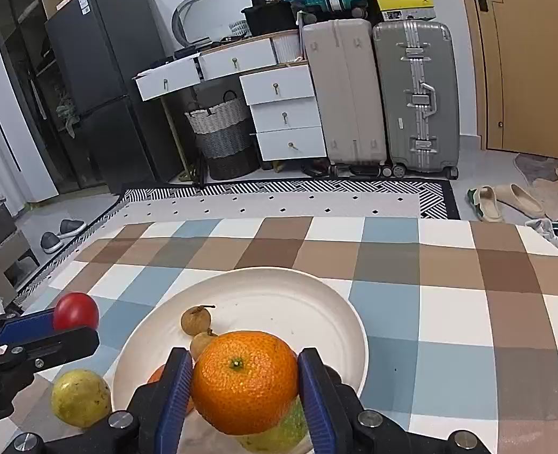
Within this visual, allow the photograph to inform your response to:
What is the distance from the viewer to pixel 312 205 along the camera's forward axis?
1402mm

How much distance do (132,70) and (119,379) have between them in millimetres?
2003

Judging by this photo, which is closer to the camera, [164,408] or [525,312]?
[164,408]

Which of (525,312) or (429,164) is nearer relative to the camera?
(525,312)

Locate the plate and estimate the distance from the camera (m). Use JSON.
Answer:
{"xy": [282, 294], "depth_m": 0.293}

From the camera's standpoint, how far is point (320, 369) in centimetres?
10.3

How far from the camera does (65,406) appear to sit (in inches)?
7.09

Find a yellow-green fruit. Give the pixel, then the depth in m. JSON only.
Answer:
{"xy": [81, 398], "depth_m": 0.187}

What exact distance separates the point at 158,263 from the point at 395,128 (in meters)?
1.310

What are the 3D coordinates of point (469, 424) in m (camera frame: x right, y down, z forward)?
(0.132, 0.122, 0.161)

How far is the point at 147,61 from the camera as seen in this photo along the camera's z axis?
5.938 feet

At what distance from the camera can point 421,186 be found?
1.394 meters

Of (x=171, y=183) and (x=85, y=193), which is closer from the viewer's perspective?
(x=171, y=183)

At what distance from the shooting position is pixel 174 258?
40.3 centimetres

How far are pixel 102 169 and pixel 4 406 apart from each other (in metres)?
2.341

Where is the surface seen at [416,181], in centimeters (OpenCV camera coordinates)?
(64.1, -22.6, 143.4)

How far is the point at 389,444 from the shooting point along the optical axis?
0.065 m

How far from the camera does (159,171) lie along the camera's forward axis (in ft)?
6.531

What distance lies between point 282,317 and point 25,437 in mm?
236
